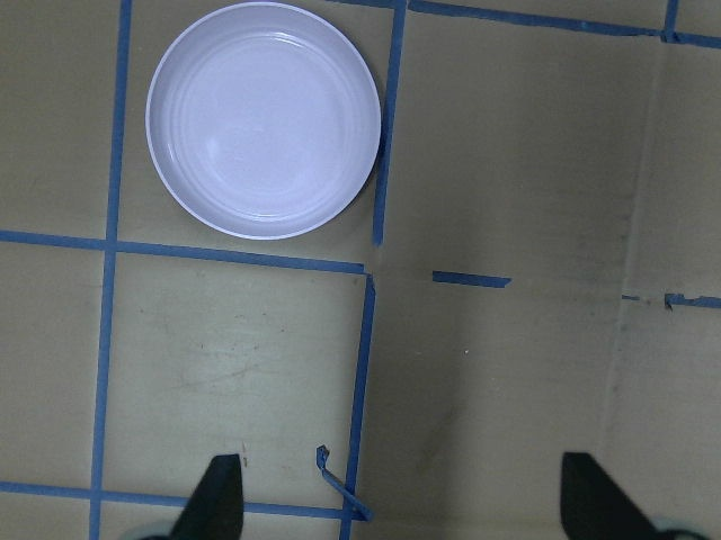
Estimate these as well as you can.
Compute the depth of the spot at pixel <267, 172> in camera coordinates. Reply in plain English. 46.8 centimetres or so.
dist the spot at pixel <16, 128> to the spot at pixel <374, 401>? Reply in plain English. They're about 40.7 centimetres apart.
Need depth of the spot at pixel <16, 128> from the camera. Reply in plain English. 46.2 centimetres or so.
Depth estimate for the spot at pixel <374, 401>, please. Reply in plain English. I'd say 49.4 centimetres.
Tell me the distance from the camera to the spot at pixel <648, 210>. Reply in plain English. Around 48.5 centimetres.
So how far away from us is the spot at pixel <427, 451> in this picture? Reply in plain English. About 50.1 centimetres from the camera.
